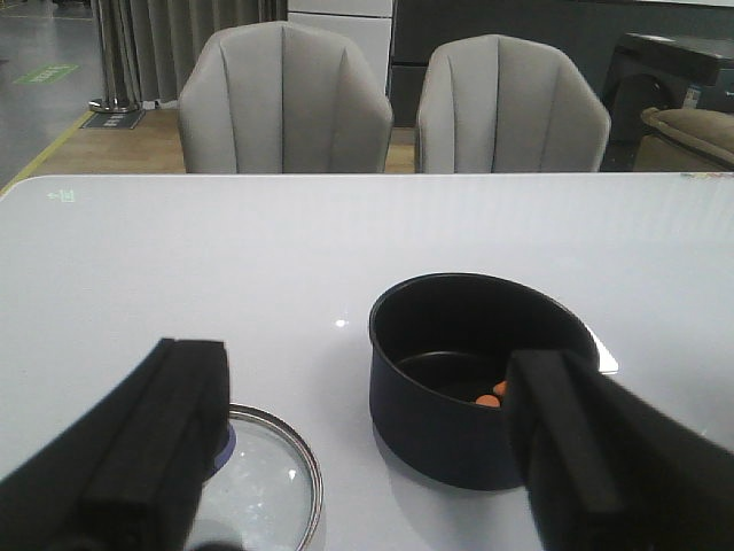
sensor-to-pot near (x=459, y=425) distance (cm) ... 36.3
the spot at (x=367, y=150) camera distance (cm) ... 131.5
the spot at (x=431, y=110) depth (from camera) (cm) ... 129.4
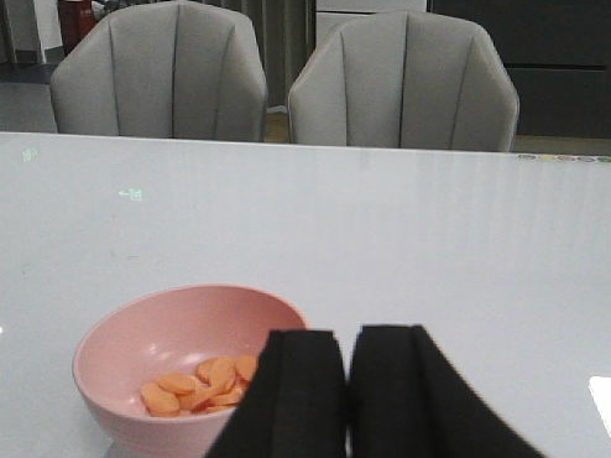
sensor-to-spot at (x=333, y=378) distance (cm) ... 10.0
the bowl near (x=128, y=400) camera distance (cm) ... 38.7
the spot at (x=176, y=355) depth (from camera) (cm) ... 42.3
